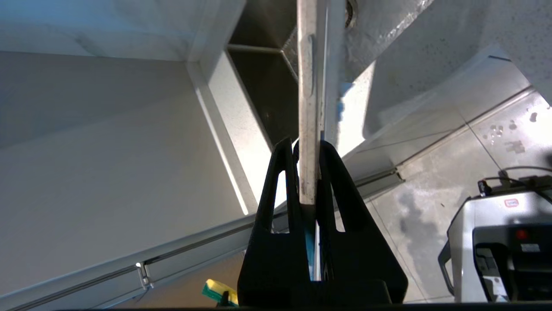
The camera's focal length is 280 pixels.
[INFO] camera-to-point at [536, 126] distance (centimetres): 94.8
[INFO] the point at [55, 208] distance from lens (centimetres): 59.4
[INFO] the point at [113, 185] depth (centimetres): 68.2
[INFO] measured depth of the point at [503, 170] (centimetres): 101.7
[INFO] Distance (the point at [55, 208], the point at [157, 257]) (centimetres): 24.1
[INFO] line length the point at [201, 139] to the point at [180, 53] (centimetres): 31.1
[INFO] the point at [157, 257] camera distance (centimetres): 67.9
